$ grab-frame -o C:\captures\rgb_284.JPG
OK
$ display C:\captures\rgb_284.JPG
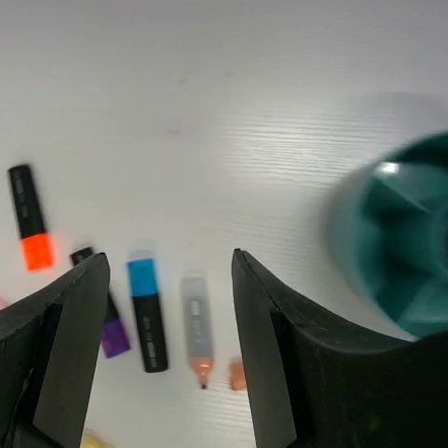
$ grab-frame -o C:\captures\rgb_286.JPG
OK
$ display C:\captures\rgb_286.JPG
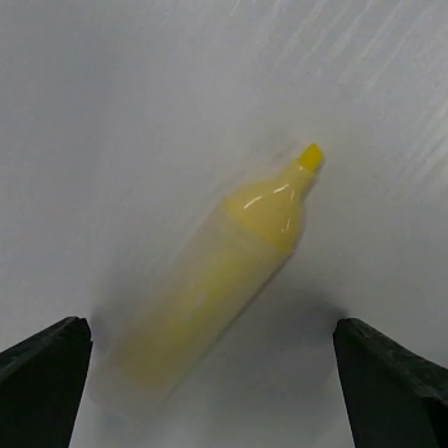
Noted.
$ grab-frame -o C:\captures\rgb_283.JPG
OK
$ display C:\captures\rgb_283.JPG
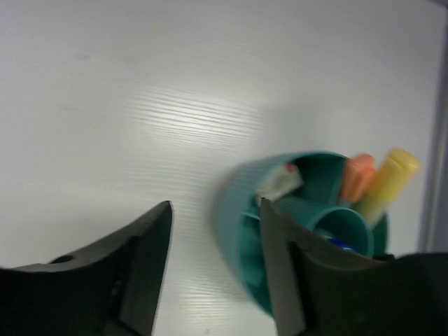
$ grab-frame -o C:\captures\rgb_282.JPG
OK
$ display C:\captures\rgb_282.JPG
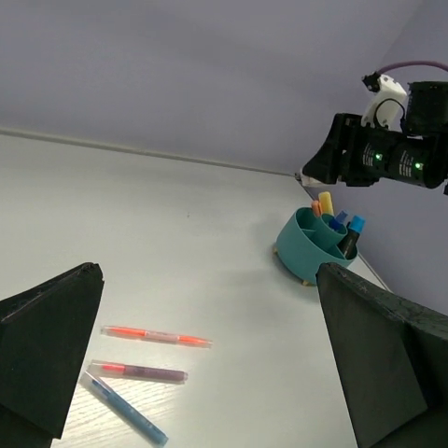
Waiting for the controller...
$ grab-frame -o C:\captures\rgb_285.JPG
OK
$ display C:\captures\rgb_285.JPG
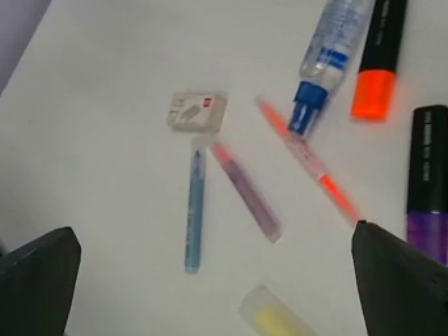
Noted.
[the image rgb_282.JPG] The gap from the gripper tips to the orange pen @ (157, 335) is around 14.6 inches.
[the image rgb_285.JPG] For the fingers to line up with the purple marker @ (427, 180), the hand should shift 4.9 inches right.
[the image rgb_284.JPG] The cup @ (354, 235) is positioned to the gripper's right.
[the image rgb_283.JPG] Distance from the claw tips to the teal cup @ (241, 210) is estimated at 2.6 inches.
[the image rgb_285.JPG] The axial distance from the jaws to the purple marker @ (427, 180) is 4.6 inches.
